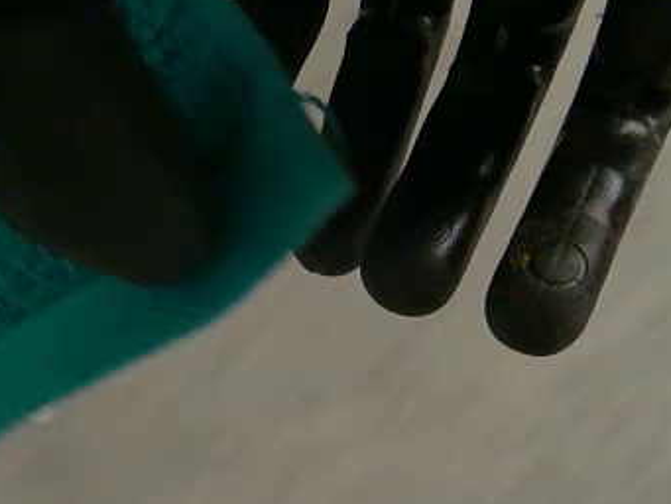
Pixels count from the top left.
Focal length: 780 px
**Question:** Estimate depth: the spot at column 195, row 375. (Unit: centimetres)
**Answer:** It's 55.9 cm away.

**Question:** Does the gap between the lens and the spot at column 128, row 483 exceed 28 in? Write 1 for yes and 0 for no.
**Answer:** 0

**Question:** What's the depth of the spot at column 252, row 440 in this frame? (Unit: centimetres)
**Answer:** That's 56.2 cm.

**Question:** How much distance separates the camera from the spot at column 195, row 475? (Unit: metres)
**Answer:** It's about 0.562 m away.

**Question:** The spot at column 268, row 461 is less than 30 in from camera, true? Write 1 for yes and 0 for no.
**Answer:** 1

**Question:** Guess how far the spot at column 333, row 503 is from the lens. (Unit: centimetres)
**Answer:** It's 56.8 cm away.

